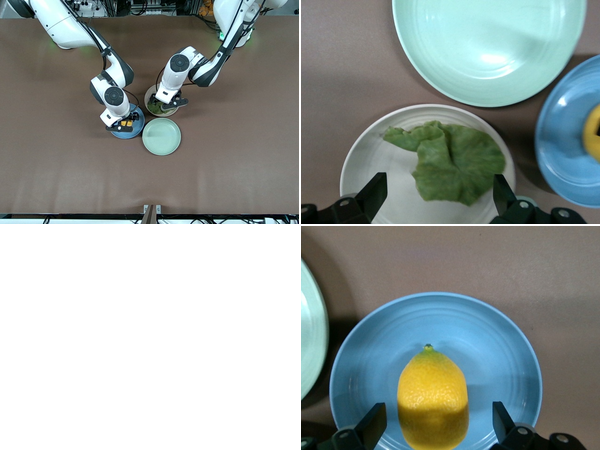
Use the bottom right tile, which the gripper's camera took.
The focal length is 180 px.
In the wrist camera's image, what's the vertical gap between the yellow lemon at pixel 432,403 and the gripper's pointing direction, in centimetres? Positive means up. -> 1.7
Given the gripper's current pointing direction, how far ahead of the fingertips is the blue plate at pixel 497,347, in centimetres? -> 1.2
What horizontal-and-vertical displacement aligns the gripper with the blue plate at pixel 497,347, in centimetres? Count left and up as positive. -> [-5.4, 5.0]
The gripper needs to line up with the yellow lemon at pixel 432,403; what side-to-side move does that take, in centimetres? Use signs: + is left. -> 0.3
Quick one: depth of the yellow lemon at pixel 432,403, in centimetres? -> 13.0
